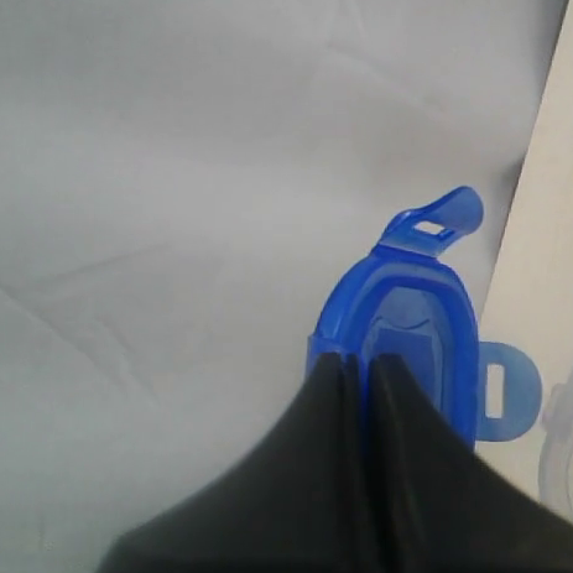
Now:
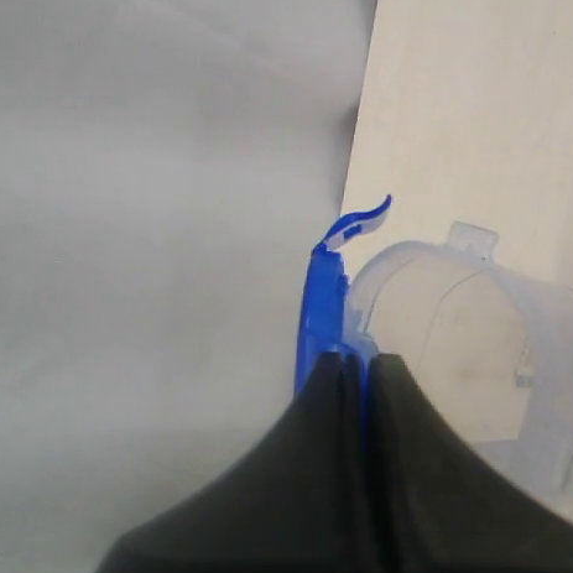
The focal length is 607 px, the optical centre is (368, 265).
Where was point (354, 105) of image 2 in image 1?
[519, 157]
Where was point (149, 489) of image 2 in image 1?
hidden
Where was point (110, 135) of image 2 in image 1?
[294, 177]
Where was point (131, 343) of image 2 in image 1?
[290, 377]
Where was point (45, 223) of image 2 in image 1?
[230, 256]
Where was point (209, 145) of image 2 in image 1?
[379, 190]
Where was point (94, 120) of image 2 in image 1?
[282, 163]
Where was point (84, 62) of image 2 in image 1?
[280, 109]
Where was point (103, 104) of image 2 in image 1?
[291, 148]
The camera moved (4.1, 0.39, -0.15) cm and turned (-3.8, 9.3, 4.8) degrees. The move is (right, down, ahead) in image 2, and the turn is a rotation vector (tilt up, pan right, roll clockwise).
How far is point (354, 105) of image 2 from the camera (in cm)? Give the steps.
Same point in image 1: (519, 157)
Lens distortion: small
Without the rotation = (519, 157) rotated by (3.8, -9.3, -4.8) degrees = (408, 110)
Disparity in x = 408 - 354 = 54 px
Pixels from centre = 408 - 368 = 40 px
Depth = (focal length * move right - pixels from centre * move ahead) / disparity = (607 * 4.1 - 40 * (-0.15)) / 54 = (2488.7 - (-6)) / 54 = 2494.7 / 54 = 46.2 cm
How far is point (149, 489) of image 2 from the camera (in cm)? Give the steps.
Same point in image 1: hidden, so can't triangulate
Estimated depth: about 40.1 cm
